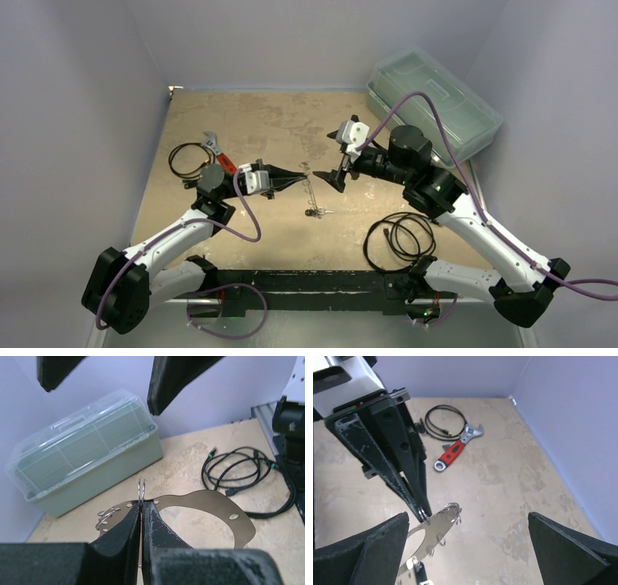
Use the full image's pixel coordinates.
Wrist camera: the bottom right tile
Operator: Does the point at (319, 470) or the point at (574, 491) sit farther from the camera?
a) the point at (319, 470)
b) the point at (574, 491)
Robot: b) the point at (574, 491)
Operator: State how much farther from the camera the point at (498, 532) is than the point at (562, 533).
a) 43.7 cm
b) 72.0 cm
Robot: a) 43.7 cm
Operator: Which has more distance from the camera: the point at (404, 462) or the point at (604, 403)?
a) the point at (404, 462)
b) the point at (604, 403)
Robot: b) the point at (604, 403)
